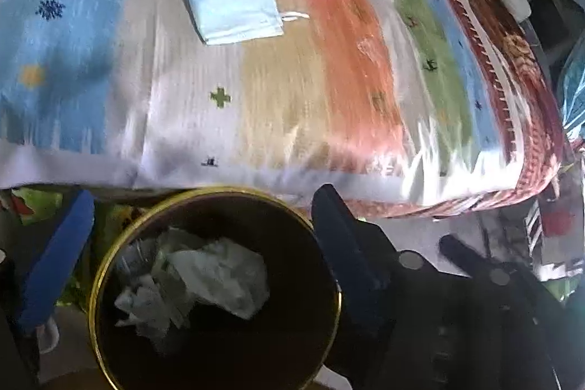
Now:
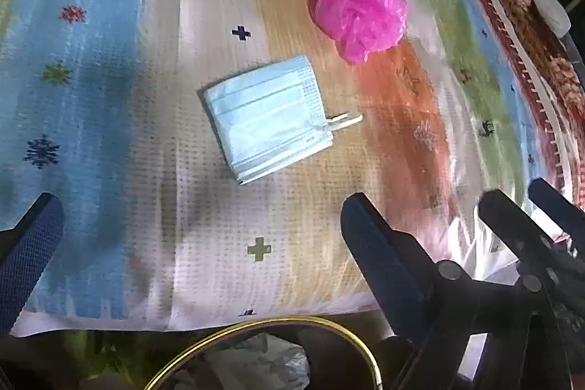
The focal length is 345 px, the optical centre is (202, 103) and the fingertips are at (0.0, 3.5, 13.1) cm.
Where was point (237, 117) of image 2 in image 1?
out of view
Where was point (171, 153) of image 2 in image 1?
[152, 18]
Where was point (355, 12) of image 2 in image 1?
out of view
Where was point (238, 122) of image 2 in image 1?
out of view
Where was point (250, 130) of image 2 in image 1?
[215, 5]
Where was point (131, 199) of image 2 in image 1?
[118, 46]
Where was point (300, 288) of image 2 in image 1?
[255, 142]
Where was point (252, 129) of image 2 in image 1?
[218, 5]
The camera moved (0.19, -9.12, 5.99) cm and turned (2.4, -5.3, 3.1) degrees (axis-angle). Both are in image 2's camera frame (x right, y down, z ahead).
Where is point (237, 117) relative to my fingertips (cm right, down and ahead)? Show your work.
Same point in image 1: out of view, so can't triangulate
Depth: about 22.8 cm
Right of the camera = (x - centre x) * depth / focal length = (237 - 202) * 22.8 / 345 = 2.3 cm
Down from the camera = (y - centre y) * depth / focal length = (117 - 103) * 22.8 / 345 = 0.9 cm
Offset = (right, down, depth) - fingertips = (2.3, 0.9, 22.8) - (0.0, 3.5, 13.1) = (2.3, -2.6, 9.7) cm
If I closed now, would that point be between the fingertips? no
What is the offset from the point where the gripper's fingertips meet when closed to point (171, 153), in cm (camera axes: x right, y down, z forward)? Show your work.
Same point in image 1: (152, 18)
Lens distortion: small
With the camera's turn undone = (152, 18) rotated by (-2.4, 5.3, -3.1) degrees = (181, 36)
Shift in y = 36 - 153 = -117 px
Pixels from centre = 36 - 103 = -67 px
Depth = (focal length * move down - pixels from centre * move ahead) / shift = (345 * (-9.12) - (-67) * 5.99) / (-117) = (-3146.4 - (-401.33)) / (-117) = -2745.07 / (-117) = 23.5 cm
Right of the camera = (x - centre x) * depth / focal length = (171 - 202) * 23.5 / 345 = -2.1 cm
Down from the camera = (y - centre y) * depth / focal length = (153 - 103) * 23.5 / 345 = 3.4 cm
Offset = (right, down, depth) - fingertips = (-2.1, 3.4, 23.5) - (0.0, 3.5, 13.1) = (-2.1, -0.1, 10.4) cm
If I closed now, would that point be between the fingertips? no
